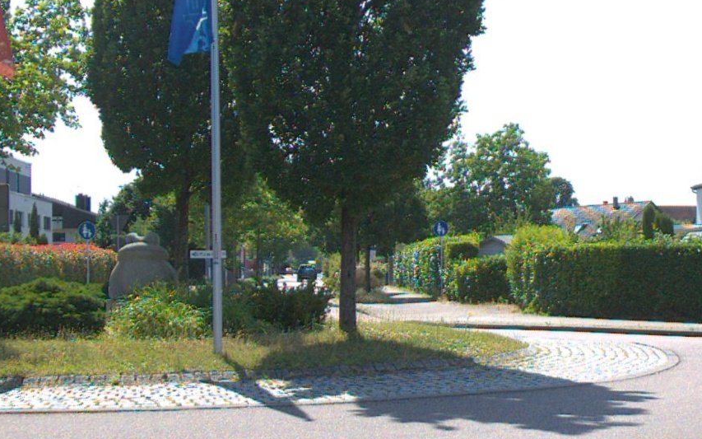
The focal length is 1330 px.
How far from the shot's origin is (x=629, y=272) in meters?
35.9

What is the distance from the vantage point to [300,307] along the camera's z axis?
2089cm

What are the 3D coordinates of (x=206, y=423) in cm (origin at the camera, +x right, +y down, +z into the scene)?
(-135, 182, 1252)

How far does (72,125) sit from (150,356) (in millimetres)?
22663

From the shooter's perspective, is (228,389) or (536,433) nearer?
(536,433)

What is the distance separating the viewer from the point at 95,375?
15802mm

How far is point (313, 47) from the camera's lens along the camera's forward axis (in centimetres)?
1809

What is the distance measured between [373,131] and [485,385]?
14.0 feet

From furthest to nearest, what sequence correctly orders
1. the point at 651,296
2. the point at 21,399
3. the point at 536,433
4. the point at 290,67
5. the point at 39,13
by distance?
1. the point at 39,13
2. the point at 651,296
3. the point at 290,67
4. the point at 21,399
5. the point at 536,433

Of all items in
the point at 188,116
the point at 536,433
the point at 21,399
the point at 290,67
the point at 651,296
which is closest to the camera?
the point at 536,433

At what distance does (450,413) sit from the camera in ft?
42.7

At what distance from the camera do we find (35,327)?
19.2 metres

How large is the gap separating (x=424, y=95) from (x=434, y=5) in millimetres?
1904

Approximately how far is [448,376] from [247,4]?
6149 millimetres

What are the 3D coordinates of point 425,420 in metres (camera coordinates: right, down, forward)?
(0.71, 1.83, 12.60)

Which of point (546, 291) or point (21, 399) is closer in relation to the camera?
point (21, 399)

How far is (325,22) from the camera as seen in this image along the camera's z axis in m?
18.0

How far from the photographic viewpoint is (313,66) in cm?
1800

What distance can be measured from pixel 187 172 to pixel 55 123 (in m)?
12.7

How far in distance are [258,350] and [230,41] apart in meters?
4.18

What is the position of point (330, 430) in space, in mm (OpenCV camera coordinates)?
(-182, 1795, 11874)

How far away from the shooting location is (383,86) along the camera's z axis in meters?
18.1

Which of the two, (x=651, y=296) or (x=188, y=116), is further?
(x=651, y=296)
